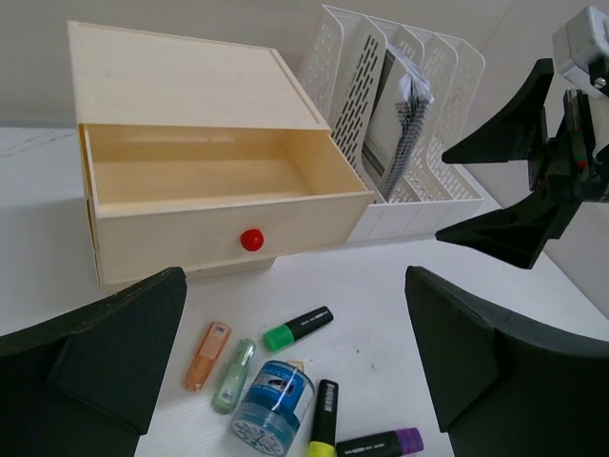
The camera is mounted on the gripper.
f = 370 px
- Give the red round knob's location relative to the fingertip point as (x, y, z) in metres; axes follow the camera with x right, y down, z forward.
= [-0.038, -0.012, 0.153]
